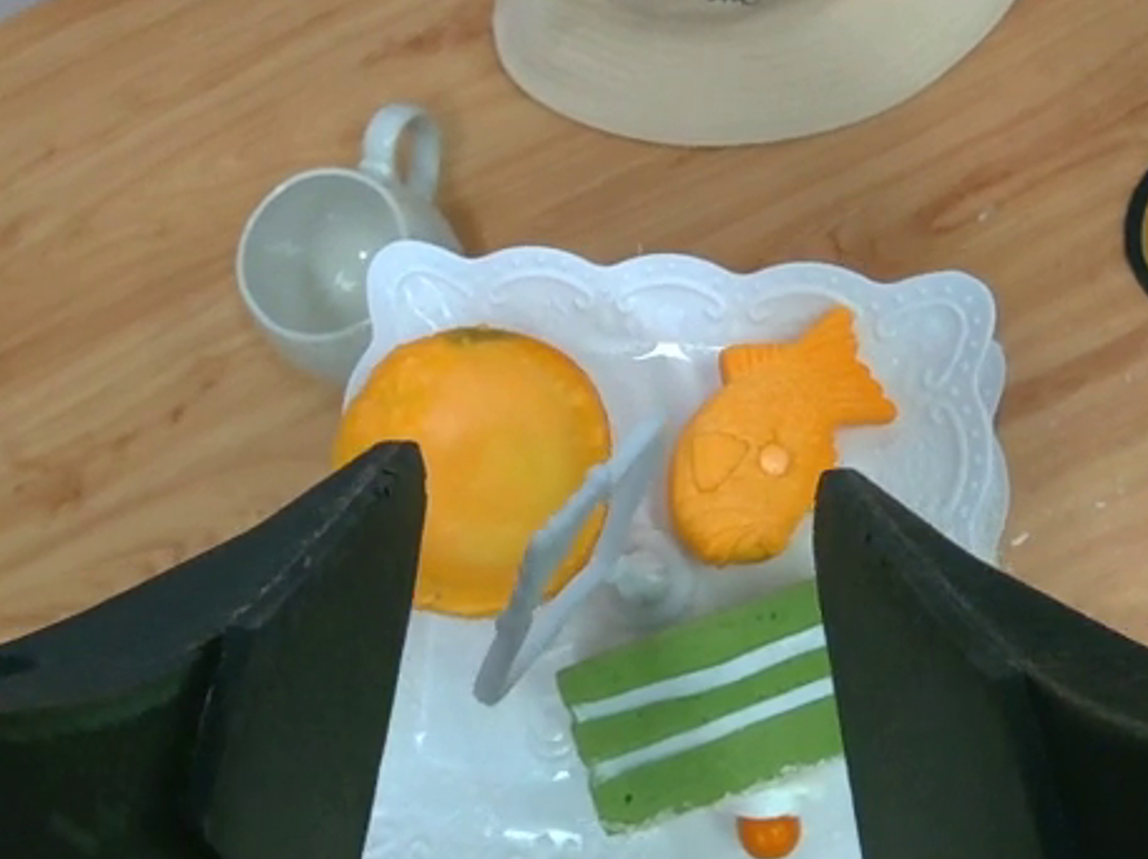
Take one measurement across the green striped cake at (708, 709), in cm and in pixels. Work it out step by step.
Real span ~ 3.4 cm
Endpoints: (680, 627), (737, 793)
Span in pixels = sqrt((737 - 680)**2 + (793 - 627)**2) = 176 px
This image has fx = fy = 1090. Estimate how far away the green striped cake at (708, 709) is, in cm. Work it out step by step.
Depth = focal length * real span / span in pixels = 1090 * 3.4 / 176 = 21.1 cm
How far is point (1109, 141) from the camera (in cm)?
51.1
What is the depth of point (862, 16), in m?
0.529
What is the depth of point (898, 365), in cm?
24.7
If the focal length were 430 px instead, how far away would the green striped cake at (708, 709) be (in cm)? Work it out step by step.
Depth = focal length * real span / span in pixels = 430 * 3.4 / 176 = 8.3 cm
